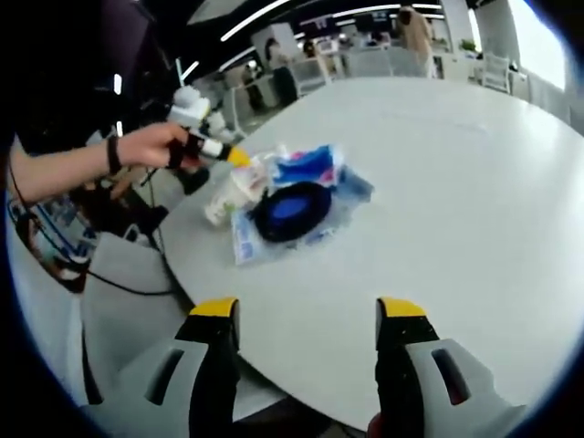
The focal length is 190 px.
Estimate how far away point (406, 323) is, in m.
0.070
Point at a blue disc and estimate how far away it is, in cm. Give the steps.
Position in the image: (288, 207)
Edges: (271, 211), (307, 205)
Span in the image = sqrt((307 - 271)**2 + (211 - 205)**2) = 36 px
Actual span ~ 5.6 cm
Distance from the camera = focal length * actual span / span in the image = 190 * 5.6 / 36 = 29.6 cm
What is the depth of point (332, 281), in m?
0.203
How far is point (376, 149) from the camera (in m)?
0.337
